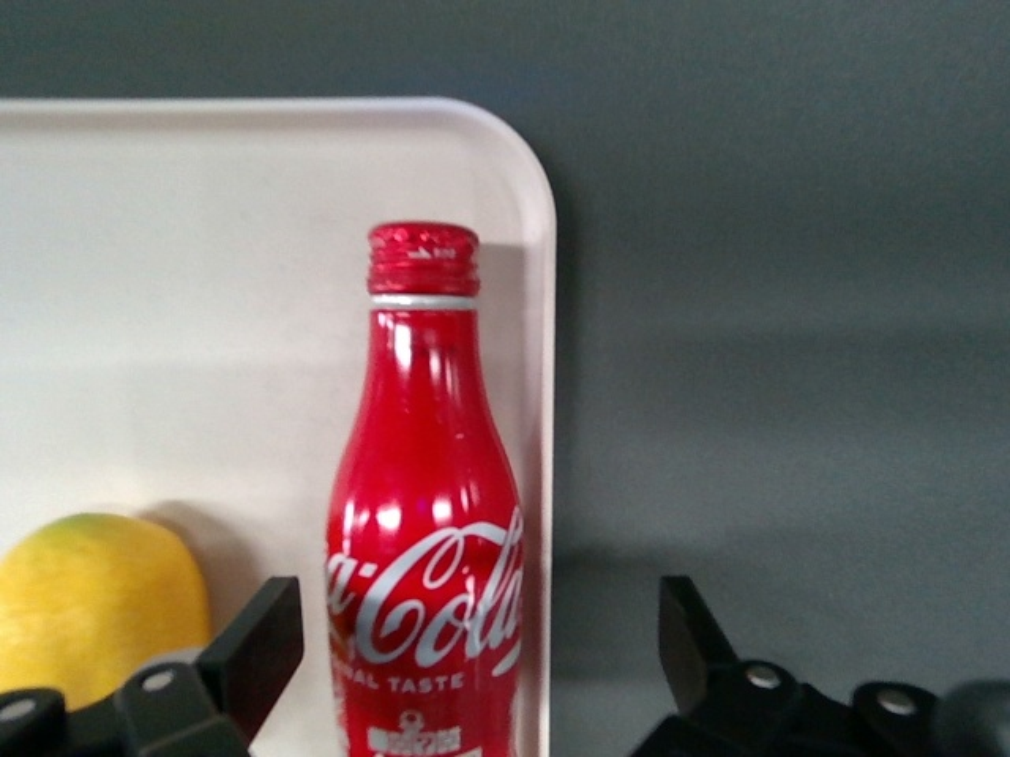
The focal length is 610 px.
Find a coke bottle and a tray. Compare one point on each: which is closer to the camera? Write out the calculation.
Coke bottle: at (423, 538), depth ≈ 13.9 cm
Tray: at (239, 237), depth ≈ 18.5 cm
Compare the depths: 13.9 < 18.5
Closer to the camera: coke bottle
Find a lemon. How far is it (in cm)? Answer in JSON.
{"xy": [95, 606], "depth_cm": 15.3}
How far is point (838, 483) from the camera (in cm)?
18.7
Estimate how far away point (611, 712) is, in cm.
19.7
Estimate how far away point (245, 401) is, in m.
0.190
